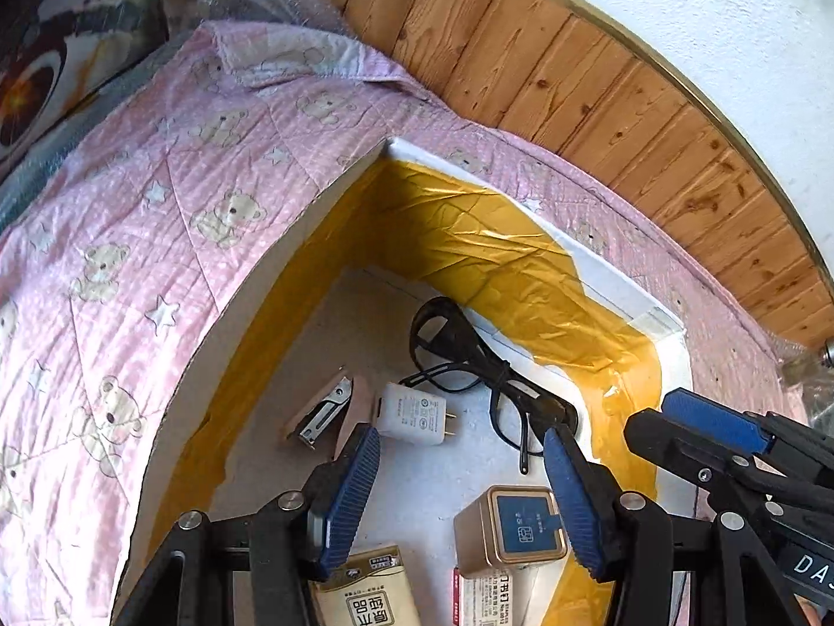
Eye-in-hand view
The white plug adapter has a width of 4.3 centimeters.
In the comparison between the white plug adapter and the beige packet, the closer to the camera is the beige packet.
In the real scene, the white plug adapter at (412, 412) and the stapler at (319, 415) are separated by 5.6 centimeters, point to point.
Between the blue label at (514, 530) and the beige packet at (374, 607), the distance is 9.0 centimeters.
